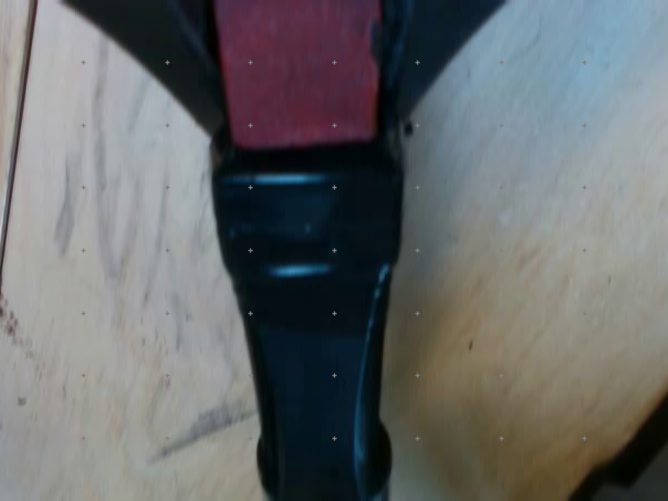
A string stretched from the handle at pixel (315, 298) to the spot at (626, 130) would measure 150 mm.
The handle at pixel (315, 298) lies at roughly 97 mm from the camera.
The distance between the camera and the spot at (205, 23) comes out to 78 mm.
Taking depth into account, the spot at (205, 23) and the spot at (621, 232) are 184 mm apart.
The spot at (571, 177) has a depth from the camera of 215 mm.
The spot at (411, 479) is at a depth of 291 mm.
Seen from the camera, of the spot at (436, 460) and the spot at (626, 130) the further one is the spot at (436, 460).
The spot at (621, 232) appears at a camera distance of 224 mm.
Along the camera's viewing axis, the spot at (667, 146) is 208 mm out.
